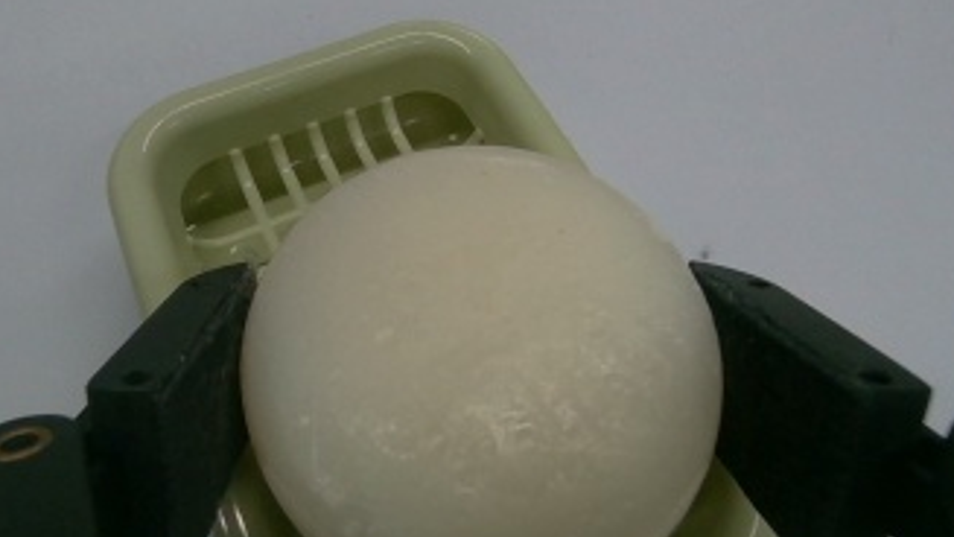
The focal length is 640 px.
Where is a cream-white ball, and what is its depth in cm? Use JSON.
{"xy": [482, 354], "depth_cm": 7.2}
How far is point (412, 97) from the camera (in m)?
0.141
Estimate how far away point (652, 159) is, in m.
0.162
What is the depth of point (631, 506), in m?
0.069
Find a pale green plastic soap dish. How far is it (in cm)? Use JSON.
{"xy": [231, 156], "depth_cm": 13.3}
